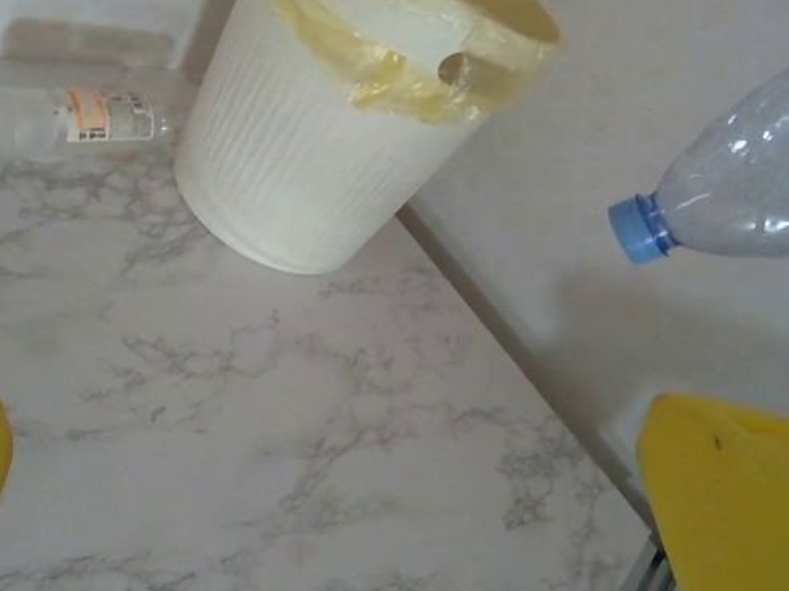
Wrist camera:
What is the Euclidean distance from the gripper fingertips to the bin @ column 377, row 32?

368 mm.

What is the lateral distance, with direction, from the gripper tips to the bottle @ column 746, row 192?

168 mm to the right.

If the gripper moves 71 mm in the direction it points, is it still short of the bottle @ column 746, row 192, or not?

Yes.

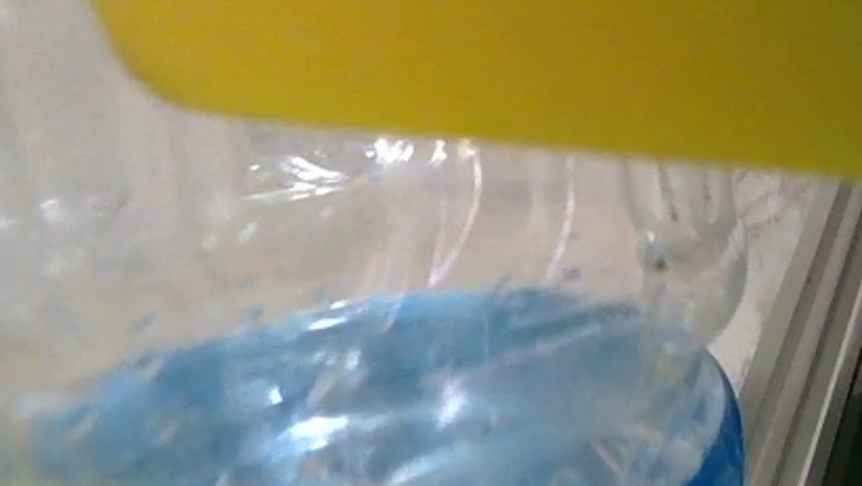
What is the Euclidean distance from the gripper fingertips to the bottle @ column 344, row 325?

194 mm.

